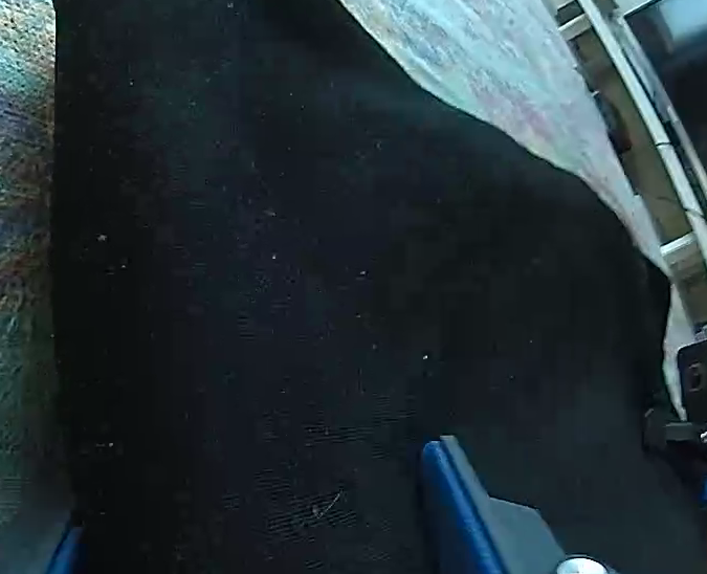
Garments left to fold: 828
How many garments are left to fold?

There are 828 garments left to fold.

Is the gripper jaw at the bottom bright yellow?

No, the gripper jaw at the bottom is blue and dark grey.

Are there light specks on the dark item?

Yes, small light specks are scattered over it.

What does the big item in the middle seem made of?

It seems to be made of fabric.

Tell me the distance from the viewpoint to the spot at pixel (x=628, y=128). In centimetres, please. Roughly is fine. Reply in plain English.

From the viewpoint of this photo, the spot at pixel (x=628, y=128) is 196 cm away.

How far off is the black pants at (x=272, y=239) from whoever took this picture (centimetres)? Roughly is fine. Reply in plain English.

The picture puts the black pants at (x=272, y=239) at a depth of 12 cm.

